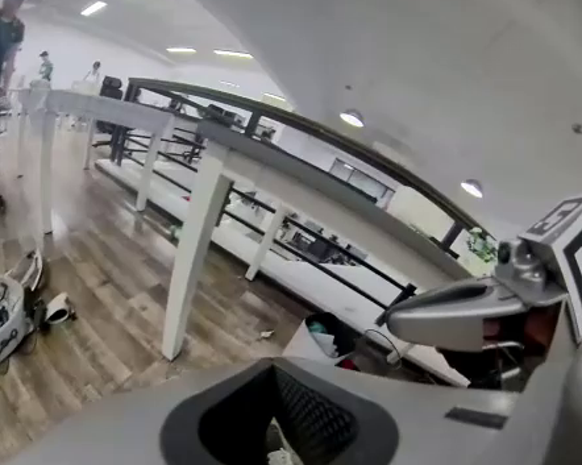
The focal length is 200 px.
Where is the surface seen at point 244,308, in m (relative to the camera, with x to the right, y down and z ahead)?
(-0.233, 0.387, 0.940)

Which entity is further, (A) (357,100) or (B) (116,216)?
(A) (357,100)

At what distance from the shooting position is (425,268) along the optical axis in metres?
0.28

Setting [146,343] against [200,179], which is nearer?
[200,179]

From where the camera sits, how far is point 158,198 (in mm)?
1364

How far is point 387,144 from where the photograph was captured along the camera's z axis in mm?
5489

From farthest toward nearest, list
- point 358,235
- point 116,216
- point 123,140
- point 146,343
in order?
1. point 123,140
2. point 116,216
3. point 146,343
4. point 358,235

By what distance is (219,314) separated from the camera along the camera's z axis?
830 millimetres

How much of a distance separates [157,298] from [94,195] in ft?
3.66

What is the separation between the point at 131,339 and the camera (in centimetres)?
51.0

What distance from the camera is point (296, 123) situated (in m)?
1.07

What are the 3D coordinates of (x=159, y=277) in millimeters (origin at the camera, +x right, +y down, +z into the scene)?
(-638, 207, 828)

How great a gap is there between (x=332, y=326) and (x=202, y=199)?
751mm

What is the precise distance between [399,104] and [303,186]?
484.8 cm

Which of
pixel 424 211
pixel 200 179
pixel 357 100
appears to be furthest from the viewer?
pixel 357 100

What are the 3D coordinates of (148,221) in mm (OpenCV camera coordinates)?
(-963, -98, 1158)

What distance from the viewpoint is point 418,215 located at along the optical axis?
720 mm

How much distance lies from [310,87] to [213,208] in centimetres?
482.2

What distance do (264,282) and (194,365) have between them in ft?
2.29

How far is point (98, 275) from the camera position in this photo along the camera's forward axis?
0.63 meters

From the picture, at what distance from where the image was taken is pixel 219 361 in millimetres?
628

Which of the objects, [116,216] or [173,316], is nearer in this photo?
[173,316]

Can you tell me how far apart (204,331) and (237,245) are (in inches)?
26.66
